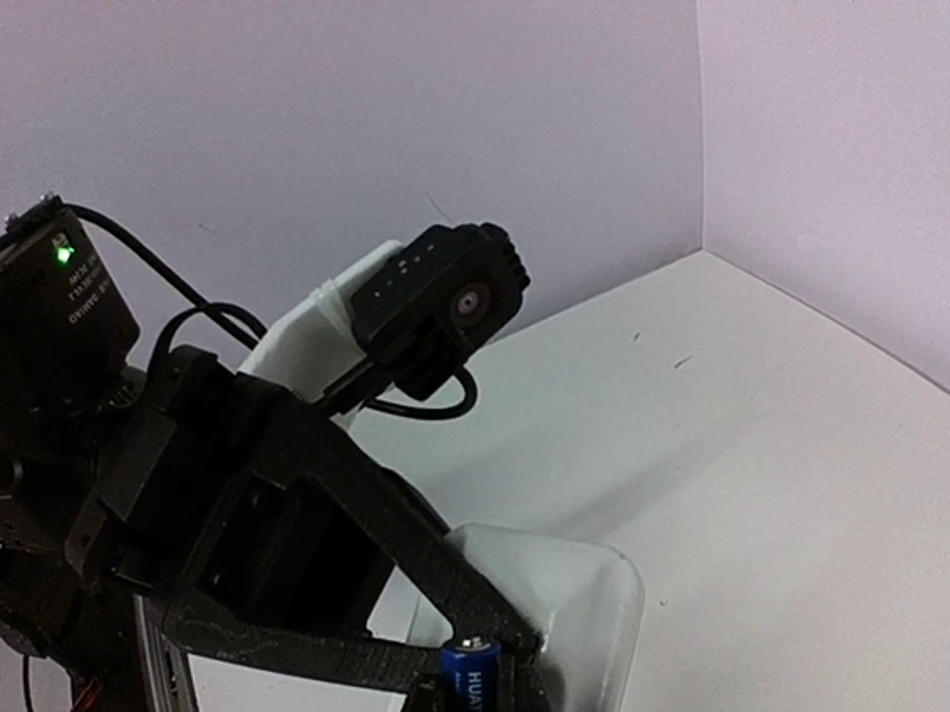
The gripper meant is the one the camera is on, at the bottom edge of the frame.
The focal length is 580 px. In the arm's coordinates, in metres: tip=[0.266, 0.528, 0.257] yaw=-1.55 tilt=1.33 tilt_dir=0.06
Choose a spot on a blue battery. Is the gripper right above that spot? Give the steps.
Blue battery: pixel (473, 701)
Going straight down, the gripper lands at: (471, 696)
Offset right in the picture ≈ 0.002 m
Offset up in the picture ≈ -0.004 m
Picture right, in the arm's axes = (cos(yaw), sin(yaw)) = (cos(-1.55), sin(-1.55)) = (0.021, -1.000)
Picture up, in the arm's axes = (-sin(yaw), cos(yaw)) = (1.000, 0.021)
Move = offset right × picture right + offset up × picture up = 0.002 × (0.021, -1.000) + (-0.004) × (1.000, 0.021) = (-0.004, -0.002) m
Target = tip + move = (0.266, 0.528) + (-0.004, -0.002) = (0.262, 0.526) m
Distance to move = √((-0.004)² + (-0.002)²) = 0.004 m
Lined up (within 0.02 m)? 0.004 < 0.02, so yes
